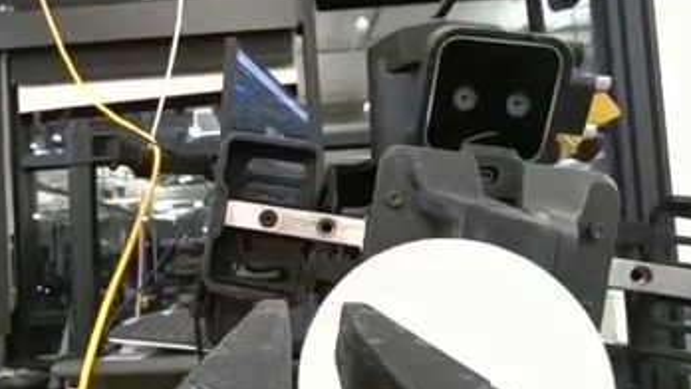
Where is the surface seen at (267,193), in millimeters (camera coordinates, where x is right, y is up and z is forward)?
(-27, 0, 216)

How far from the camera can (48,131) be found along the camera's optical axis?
3.084 metres

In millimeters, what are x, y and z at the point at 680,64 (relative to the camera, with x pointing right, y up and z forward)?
(1229, 482, 2639)

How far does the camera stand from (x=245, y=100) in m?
1.058

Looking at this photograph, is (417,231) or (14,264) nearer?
(417,231)

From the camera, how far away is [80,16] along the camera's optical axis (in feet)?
9.646

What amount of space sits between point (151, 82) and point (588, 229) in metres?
3.058

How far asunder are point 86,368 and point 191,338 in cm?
17.2

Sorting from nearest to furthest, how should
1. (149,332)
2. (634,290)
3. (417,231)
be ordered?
(417,231), (634,290), (149,332)

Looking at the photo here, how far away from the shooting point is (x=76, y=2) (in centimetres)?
295.5

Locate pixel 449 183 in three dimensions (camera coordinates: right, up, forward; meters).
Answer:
(0.029, 0.003, 0.196)

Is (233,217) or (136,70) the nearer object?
(233,217)

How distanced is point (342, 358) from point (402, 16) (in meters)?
3.338

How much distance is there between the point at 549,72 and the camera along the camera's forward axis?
0.232 meters

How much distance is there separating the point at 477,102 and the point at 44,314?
10.962ft

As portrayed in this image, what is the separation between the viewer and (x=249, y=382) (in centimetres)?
7.1

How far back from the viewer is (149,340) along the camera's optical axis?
995 millimetres

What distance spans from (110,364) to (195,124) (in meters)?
2.215

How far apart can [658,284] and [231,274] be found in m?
0.135

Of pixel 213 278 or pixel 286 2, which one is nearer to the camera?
pixel 213 278

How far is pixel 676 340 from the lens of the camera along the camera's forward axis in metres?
0.227

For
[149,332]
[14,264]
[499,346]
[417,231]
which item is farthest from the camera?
[14,264]

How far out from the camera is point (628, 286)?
0.216 m
